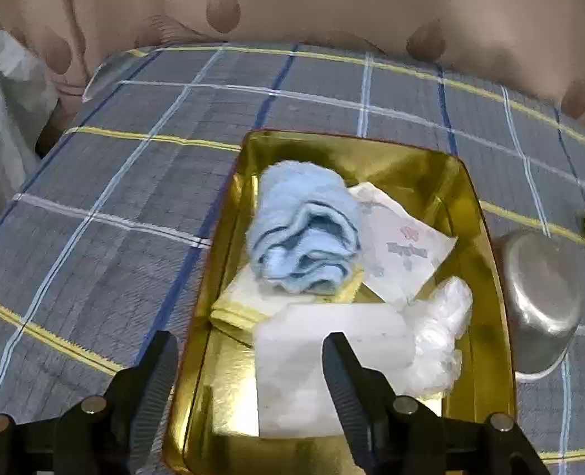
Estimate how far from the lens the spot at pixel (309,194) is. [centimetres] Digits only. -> 21.7
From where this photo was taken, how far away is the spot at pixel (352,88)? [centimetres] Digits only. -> 38.3
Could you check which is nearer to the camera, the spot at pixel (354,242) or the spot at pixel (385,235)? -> spot at pixel (354,242)
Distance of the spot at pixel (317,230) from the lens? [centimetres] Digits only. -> 17.8
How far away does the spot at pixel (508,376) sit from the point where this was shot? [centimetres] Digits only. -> 14.8
